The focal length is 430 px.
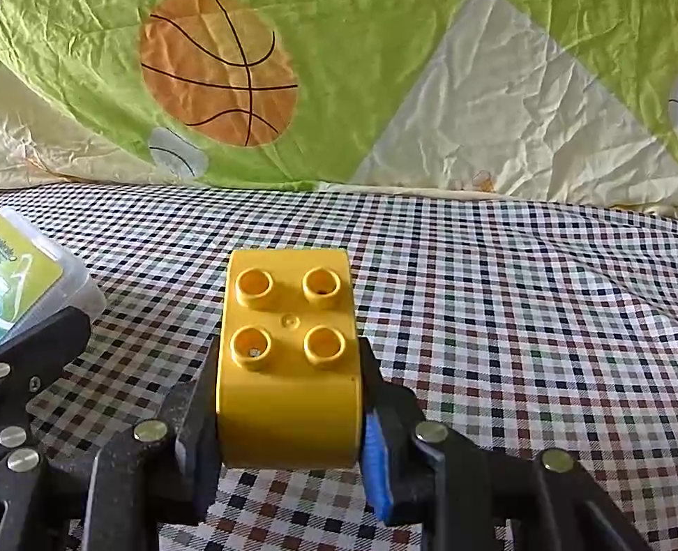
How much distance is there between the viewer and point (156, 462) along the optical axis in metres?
0.070

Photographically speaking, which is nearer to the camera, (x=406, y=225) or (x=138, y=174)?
(x=406, y=225)

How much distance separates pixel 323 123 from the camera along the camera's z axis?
0.383 meters

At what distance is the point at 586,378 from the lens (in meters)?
0.219

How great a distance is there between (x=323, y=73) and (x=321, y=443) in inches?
13.39

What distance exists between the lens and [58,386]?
200 mm

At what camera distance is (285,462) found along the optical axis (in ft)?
0.303

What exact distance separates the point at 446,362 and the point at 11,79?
1.827 feet

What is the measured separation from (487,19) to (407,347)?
284mm

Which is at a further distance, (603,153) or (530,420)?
(603,153)

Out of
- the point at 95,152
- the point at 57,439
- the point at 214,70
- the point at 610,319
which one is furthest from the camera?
the point at 95,152

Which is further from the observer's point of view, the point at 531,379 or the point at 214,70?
the point at 214,70

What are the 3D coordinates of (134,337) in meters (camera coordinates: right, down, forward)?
(-0.126, 0.041, 0.243)

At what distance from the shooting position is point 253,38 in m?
0.333

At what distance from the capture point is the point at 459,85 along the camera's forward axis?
34.9 centimetres

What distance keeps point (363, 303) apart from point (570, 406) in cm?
14.7

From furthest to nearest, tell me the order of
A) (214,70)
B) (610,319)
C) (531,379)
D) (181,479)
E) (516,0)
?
1. (214,70)
2. (516,0)
3. (610,319)
4. (531,379)
5. (181,479)

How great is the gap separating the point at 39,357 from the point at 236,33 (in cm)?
33.2

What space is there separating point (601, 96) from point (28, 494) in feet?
1.509

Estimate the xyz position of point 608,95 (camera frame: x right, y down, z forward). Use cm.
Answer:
(26.5, -16.2, 32.5)

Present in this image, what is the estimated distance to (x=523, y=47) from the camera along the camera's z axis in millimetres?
318

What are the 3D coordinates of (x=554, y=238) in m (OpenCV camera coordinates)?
(0.197, -0.030, 0.354)

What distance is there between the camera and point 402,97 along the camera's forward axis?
0.362 meters
